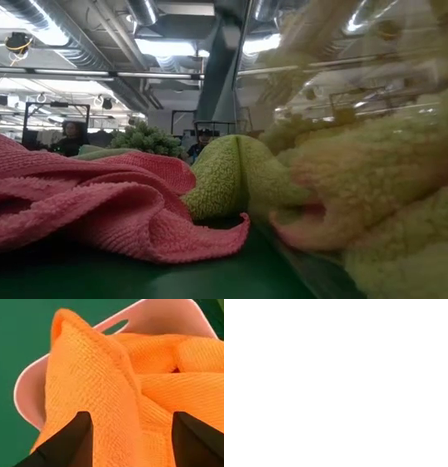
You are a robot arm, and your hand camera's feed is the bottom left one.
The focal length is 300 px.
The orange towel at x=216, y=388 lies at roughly 0.175 metres from the camera.
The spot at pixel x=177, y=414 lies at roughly 0.103 metres from the camera.
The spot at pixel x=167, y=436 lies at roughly 0.162 metres from the camera.
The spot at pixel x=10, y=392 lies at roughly 0.278 metres from the camera.
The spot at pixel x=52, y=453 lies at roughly 0.074 metres from the camera.
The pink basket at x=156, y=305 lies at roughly 0.211 metres from the camera.
